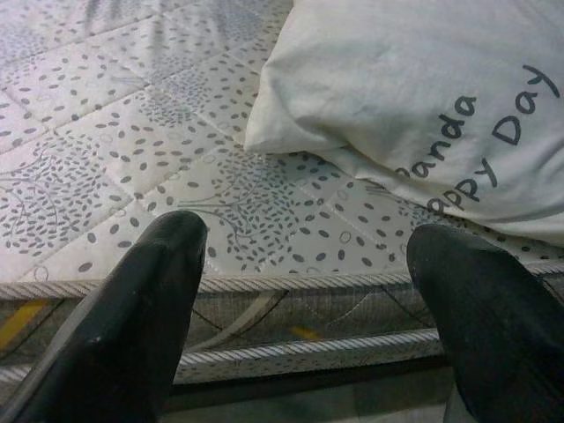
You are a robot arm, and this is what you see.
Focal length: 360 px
What's the z-distance of pixel (310, 157) from the camera? (Unit: inches)
13 inches.
Am I right that pixel (155, 50) is closer to the camera than pixel (203, 171), or not? Yes or no?
No.
Could you estimate how far pixel (391, 100) is from the camera? (Unit: inches)
11 inches.
Find the depth of pixel (486, 368). (Unit: inches)
3 inches.
